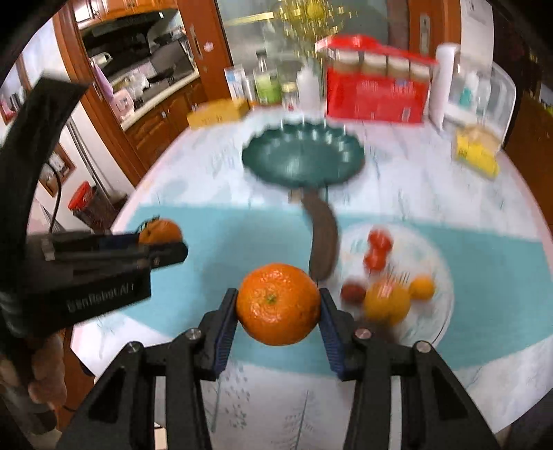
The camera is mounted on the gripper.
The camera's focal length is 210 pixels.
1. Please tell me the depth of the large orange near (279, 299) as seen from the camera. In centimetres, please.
10.0 cm
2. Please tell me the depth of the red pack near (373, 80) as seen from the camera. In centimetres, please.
35.1 cm
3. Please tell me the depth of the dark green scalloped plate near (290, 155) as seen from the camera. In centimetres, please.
39.9 cm
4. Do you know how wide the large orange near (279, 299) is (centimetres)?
4.4 cm
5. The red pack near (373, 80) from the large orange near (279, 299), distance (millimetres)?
517 mm
